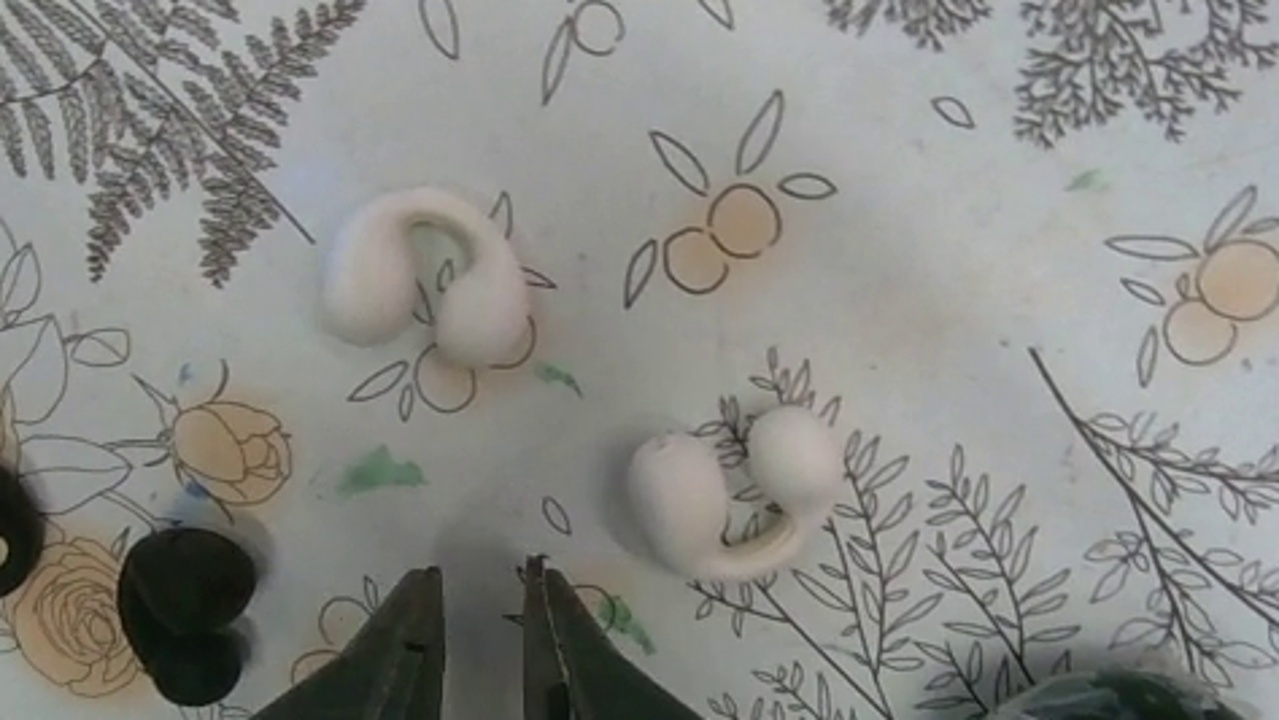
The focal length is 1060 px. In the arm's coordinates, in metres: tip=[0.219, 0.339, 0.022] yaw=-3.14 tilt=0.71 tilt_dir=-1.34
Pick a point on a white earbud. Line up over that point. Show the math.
White earbud: pixel (373, 262)
Going straight down, the gripper lands at: (491, 578)
Gap right in the picture ≈ -0.014 m
Gap up in the picture ≈ 0.045 m
Picture right, in the arm's axes = (cos(yaw), sin(yaw)) = (cos(-3.14), sin(-3.14)) = (-1.000, -0.002)
Picture up, in the arm's axes = (-sin(yaw), cos(yaw)) = (0.002, -1.000)
Move = gap right × picture right + gap up × picture up = -0.014 × (-1.000, -0.002) + 0.045 × (0.002, -1.000) = (0.014, -0.045) m
Goal = tip + move = (0.219, 0.339) + (0.014, -0.045) = (0.233, 0.294) m
Length of the move = √(0.014² + (-0.045)²) = 0.047 m
Lined up before moving (within 0.02 m)? 0.047 ≥ 0.02, so no
